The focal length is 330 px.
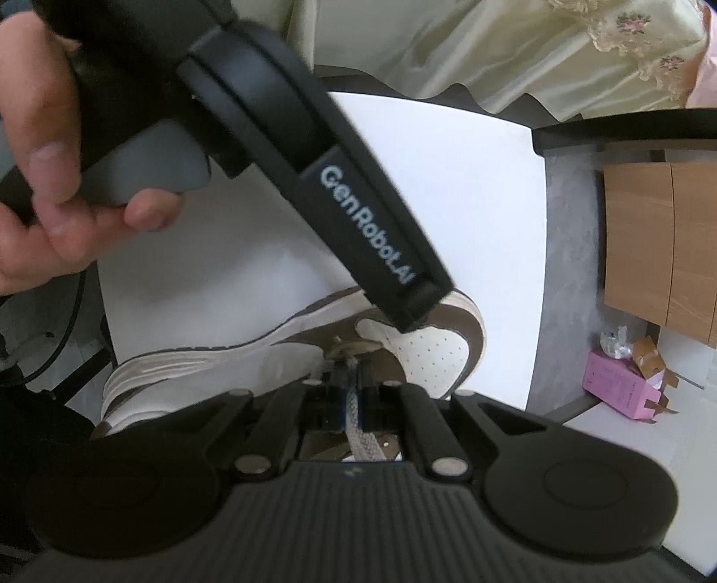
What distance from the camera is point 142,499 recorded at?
0.127 ft

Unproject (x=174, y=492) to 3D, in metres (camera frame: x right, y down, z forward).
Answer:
(-0.029, 0.034, 0.042)

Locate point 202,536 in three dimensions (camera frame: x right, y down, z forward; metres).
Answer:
(-0.022, 0.036, 0.035)

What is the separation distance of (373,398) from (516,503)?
61 millimetres

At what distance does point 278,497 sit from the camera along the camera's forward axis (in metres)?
0.045

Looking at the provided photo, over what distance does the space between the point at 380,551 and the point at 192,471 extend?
0.115 ft

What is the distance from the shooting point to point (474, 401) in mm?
82

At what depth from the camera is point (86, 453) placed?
0.046m

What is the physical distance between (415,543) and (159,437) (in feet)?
0.178

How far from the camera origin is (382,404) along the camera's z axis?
0.097 m

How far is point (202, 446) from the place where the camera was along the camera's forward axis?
5.8 centimetres

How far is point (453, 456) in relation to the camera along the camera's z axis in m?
0.057

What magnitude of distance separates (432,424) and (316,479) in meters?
0.032

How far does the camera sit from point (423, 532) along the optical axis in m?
0.038

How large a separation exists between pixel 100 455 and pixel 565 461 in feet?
0.300

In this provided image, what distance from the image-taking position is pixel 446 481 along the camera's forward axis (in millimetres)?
50

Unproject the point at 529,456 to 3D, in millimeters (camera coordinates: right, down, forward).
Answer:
(34, 33, 52)

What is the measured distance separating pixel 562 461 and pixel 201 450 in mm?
71
